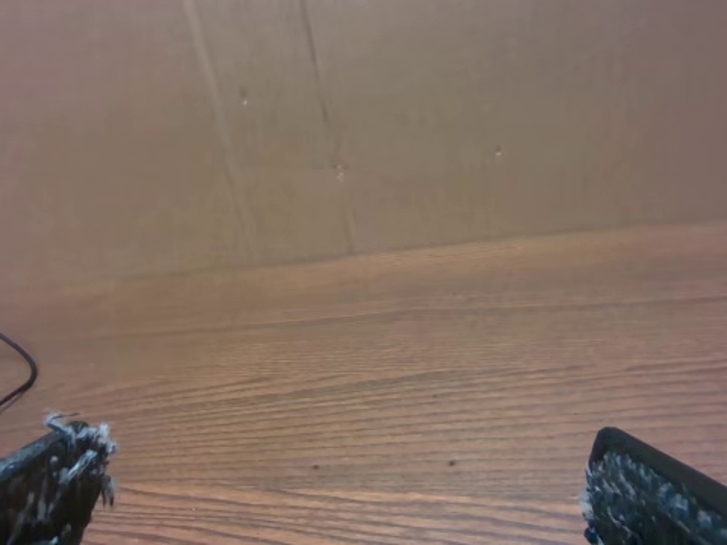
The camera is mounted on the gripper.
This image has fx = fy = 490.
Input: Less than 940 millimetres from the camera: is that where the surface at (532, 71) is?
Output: yes
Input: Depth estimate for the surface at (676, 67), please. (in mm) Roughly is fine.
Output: 503 millimetres
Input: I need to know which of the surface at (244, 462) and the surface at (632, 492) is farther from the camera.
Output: the surface at (244, 462)
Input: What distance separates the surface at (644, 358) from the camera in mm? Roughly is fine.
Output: 376 millimetres
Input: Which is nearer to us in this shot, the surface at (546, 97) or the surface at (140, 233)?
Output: the surface at (546, 97)
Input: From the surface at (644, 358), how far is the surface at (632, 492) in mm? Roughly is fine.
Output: 340 millimetres
